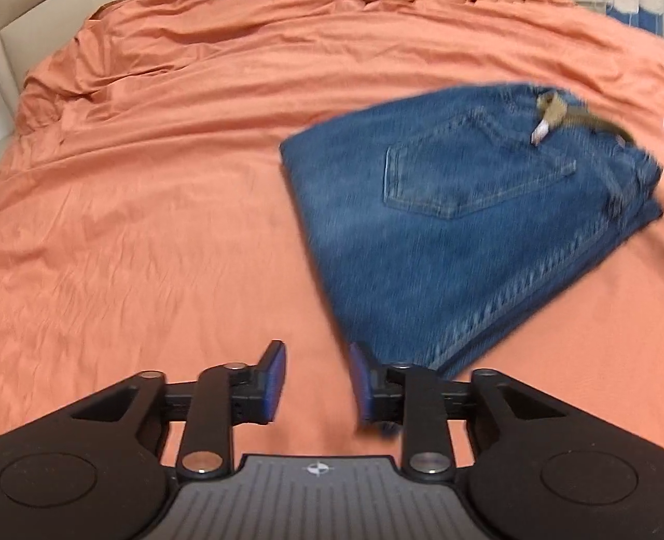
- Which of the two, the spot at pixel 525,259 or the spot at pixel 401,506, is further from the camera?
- The spot at pixel 525,259.
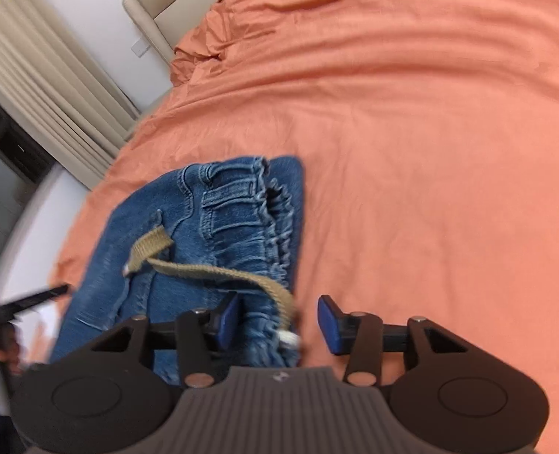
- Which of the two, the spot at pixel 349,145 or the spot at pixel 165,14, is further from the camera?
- The spot at pixel 165,14.
